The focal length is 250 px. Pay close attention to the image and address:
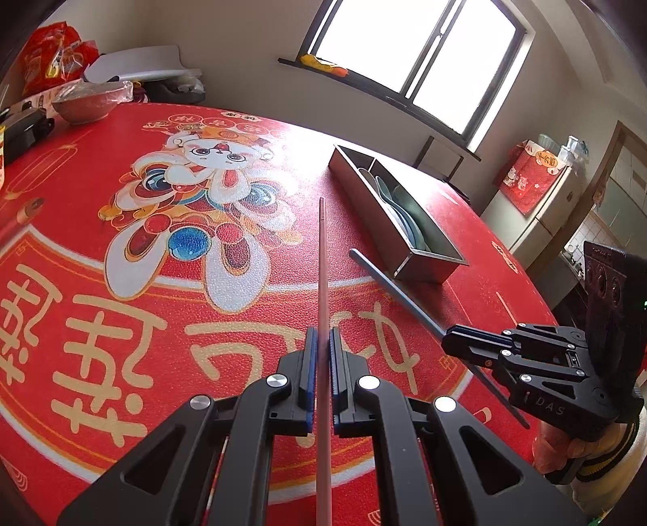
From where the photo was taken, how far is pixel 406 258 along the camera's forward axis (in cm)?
21.8

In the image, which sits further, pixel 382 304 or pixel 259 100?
pixel 259 100

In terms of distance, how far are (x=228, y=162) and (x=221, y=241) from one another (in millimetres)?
165

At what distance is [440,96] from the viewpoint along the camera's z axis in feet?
4.127

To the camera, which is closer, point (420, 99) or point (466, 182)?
point (420, 99)

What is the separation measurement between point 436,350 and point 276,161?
32.0 cm

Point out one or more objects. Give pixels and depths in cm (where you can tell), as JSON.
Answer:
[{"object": "pink chopstick", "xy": [323, 259]}, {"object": "steel utensil box", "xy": [428, 271], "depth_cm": 23.9}, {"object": "window", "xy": [416, 48]}]

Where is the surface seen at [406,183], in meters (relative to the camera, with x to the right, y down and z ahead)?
(0.197, -0.198, 0.532)

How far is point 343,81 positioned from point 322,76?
110 mm

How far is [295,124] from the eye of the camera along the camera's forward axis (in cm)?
116.9

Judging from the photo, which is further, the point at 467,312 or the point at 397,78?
the point at 397,78

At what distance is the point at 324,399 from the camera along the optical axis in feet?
0.305

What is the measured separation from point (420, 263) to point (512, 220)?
6.088ft

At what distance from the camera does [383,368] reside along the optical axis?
159mm

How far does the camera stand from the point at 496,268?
40.5cm

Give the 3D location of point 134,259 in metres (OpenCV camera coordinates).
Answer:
(-0.133, -0.007, 0.140)

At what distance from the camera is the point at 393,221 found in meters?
0.235

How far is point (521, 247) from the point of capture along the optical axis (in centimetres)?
140.8
